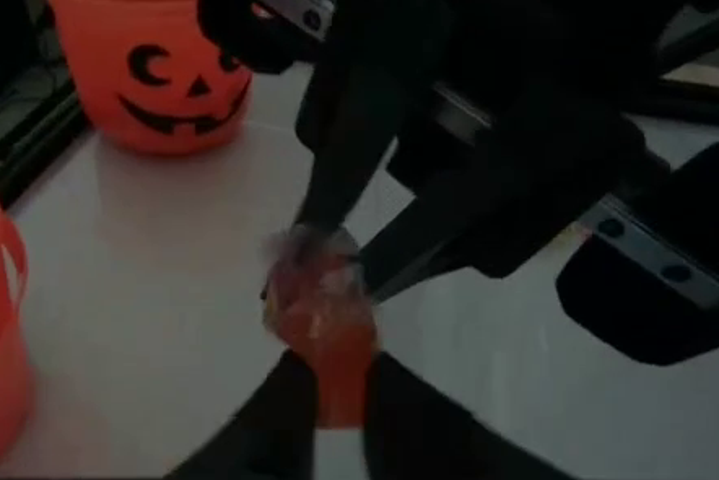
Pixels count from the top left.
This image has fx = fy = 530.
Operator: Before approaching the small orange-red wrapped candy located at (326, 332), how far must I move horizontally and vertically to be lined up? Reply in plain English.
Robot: In the plane normal to the approach direction, the tool must move to align with the small orange-red wrapped candy located at (326, 332) by 0.5 cm to the left and 1.3 cm up.
